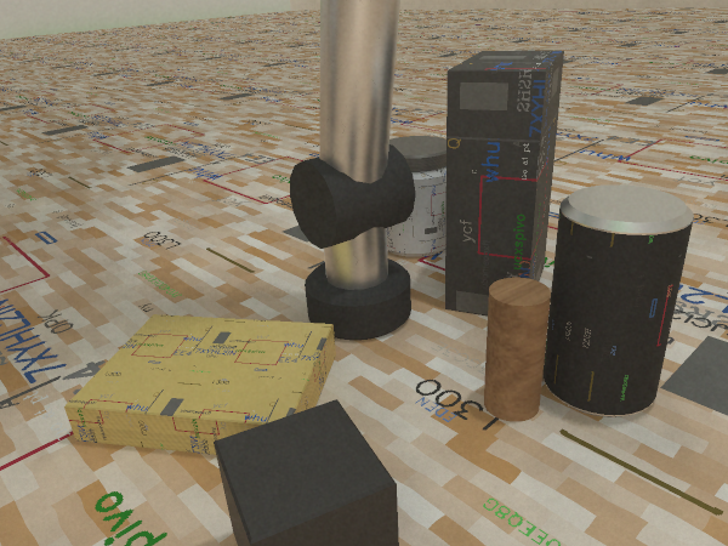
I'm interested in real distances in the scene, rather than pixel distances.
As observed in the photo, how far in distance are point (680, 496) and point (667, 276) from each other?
10.9cm

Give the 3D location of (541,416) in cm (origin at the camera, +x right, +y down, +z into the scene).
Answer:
(10.5, 8.5, 34.8)

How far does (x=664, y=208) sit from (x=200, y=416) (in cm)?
26.9

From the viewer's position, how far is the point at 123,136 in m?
1.079

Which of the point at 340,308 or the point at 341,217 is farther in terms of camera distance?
the point at 340,308

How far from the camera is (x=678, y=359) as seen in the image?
0.390 meters

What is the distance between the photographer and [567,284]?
0.323 meters

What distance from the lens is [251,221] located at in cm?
65.8

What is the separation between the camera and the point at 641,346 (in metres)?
0.318

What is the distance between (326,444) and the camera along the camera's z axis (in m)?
0.252

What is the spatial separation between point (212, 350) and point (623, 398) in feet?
0.818

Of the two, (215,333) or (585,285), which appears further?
(215,333)

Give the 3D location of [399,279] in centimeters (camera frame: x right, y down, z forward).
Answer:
(2.7, 0.5, 43.8)

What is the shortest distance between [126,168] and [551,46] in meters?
1.524

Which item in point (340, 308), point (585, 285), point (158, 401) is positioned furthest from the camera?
point (340, 308)

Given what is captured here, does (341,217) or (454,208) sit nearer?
(341,217)

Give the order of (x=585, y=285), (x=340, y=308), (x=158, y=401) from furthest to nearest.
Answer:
(x=340, y=308) → (x=158, y=401) → (x=585, y=285)

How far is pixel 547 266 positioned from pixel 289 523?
37.2cm

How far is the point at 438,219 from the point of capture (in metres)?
0.534

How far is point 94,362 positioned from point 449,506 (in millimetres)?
276

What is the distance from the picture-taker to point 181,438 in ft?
1.089

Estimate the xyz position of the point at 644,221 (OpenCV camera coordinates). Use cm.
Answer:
(13.8, -2.5, 29.0)

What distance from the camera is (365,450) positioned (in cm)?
24.8
